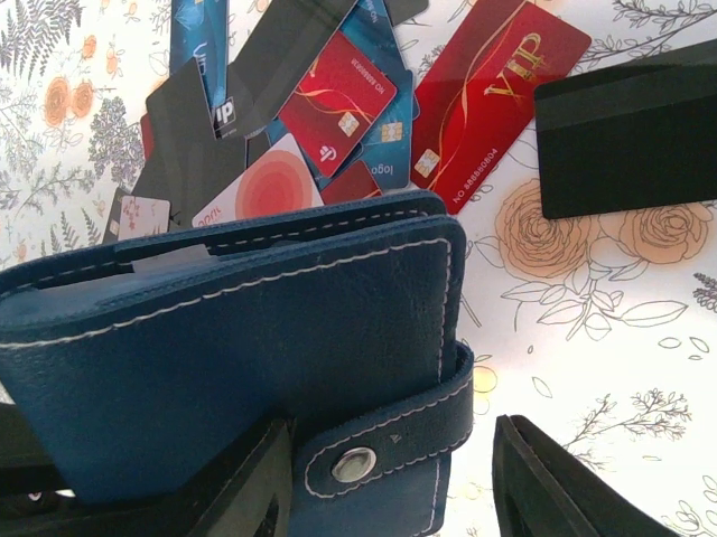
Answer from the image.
what depth is the black card @ [688, 128] at
[cm]
16.2 centimeters
What gripper opening do I need for the red VIP card @ [345, 92] (cm)?
5.3 centimeters
Camera-to-red VIP card @ [345, 92] range (cm)?
23.4 centimeters
